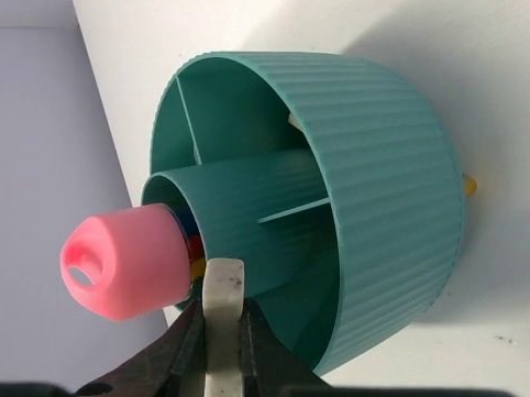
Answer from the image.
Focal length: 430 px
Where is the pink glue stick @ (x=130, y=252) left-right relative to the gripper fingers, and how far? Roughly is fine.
From here, 33 mm to the left.
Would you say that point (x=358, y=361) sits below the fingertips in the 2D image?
Yes.
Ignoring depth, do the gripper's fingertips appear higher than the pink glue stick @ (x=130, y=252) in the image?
No.
